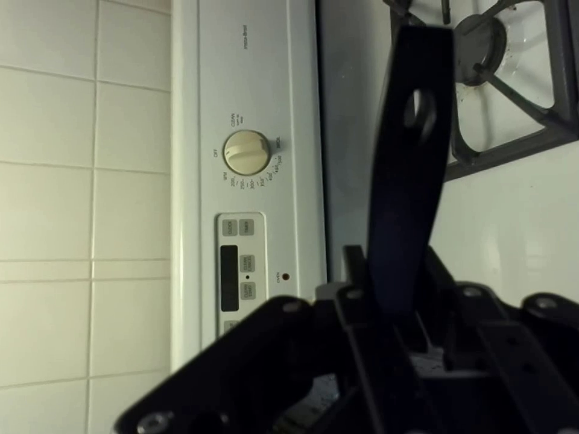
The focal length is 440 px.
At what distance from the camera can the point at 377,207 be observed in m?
0.126

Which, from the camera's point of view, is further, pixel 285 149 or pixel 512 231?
pixel 285 149

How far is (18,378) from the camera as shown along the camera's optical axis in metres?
0.549

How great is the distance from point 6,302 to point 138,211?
18.8 cm

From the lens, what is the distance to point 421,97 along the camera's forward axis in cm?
11.2

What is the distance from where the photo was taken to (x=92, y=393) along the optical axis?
1.885 ft

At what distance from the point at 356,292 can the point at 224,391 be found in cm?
5.0

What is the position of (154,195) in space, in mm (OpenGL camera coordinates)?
(-190, 30, -634)

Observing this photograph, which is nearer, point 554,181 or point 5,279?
point 554,181

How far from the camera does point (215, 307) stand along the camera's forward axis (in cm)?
52.0

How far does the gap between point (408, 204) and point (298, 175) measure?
420 millimetres

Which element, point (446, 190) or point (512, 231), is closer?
point (512, 231)

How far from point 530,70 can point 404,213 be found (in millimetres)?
374

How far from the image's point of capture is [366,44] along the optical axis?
639 millimetres

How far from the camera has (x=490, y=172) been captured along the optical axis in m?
0.445

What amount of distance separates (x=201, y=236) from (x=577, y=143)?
15.36 inches

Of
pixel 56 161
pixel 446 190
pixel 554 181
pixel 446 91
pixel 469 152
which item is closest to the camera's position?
pixel 446 91

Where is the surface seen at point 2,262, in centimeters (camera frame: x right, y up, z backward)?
(-35.0, -5.6, -55.9)

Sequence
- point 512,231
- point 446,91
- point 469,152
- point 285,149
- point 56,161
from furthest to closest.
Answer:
point 56,161 → point 285,149 → point 469,152 → point 512,231 → point 446,91

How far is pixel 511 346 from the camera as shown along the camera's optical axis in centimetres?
9.3

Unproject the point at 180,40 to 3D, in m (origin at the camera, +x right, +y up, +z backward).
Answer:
(-0.129, 0.211, -0.536)

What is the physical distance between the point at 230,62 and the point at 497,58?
0.302m

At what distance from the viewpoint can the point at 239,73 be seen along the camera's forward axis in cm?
54.3
